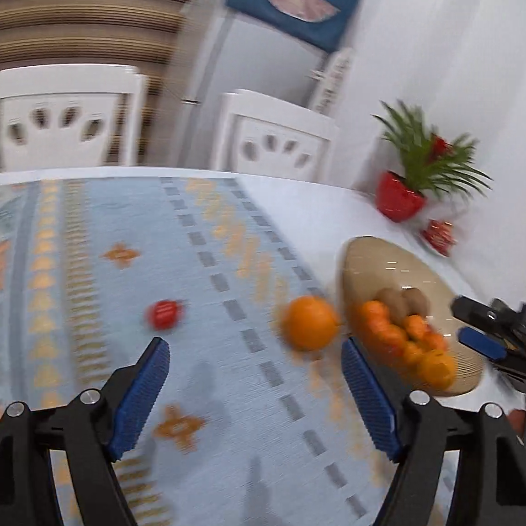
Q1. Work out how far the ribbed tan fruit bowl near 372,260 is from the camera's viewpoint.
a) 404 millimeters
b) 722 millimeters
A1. a

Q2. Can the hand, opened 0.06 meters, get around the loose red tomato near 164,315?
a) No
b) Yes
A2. b

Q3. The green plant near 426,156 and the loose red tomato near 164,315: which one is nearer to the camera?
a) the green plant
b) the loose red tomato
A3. b

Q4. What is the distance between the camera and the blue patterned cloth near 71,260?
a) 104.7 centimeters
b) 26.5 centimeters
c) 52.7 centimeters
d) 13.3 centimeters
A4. b

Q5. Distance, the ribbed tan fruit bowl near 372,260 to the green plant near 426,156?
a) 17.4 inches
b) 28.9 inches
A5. a

